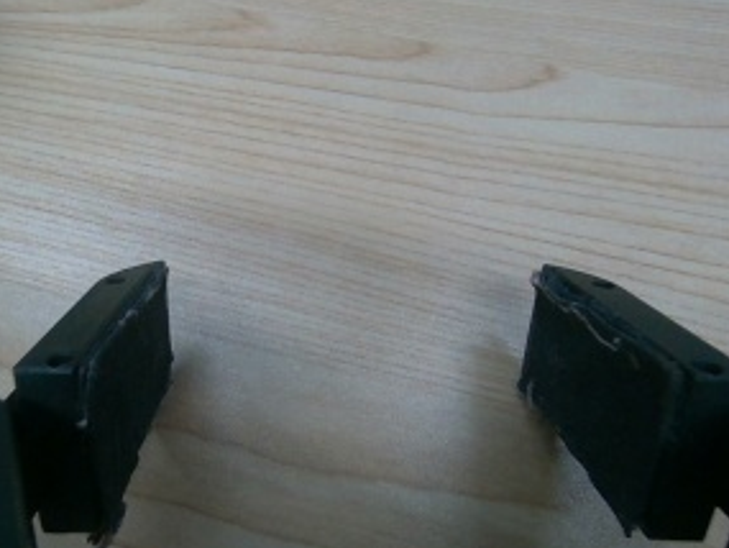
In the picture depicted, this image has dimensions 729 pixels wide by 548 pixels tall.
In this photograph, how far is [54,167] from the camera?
122 mm

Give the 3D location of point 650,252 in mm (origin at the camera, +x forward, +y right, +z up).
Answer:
(128, 61, 5)

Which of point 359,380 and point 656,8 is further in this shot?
point 656,8

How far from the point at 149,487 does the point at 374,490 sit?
3.9 cm

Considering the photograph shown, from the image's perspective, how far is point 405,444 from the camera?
3.98 inches

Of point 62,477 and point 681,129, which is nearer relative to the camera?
point 62,477

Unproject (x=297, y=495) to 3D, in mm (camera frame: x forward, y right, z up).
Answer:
(94, -12, -38)

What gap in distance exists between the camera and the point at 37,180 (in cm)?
12.0

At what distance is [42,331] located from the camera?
4.03 inches

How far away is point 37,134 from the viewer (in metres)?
0.126

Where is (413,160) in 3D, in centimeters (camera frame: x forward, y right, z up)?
(13.3, 1.1, 2.7)

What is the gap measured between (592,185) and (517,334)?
0.044 metres

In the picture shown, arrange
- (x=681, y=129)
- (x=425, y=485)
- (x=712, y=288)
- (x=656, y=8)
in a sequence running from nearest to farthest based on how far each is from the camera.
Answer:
(x=425, y=485), (x=712, y=288), (x=681, y=129), (x=656, y=8)

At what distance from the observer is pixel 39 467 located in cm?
6.0

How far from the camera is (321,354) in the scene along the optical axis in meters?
0.107

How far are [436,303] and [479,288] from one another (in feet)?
0.033

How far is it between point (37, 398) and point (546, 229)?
106 millimetres

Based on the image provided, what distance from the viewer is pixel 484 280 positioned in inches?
4.71

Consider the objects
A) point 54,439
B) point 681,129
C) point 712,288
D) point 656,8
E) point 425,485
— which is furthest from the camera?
point 656,8

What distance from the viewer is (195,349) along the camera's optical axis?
10.5 centimetres

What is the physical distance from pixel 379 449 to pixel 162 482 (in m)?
0.039

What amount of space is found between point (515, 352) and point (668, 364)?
0.047 meters
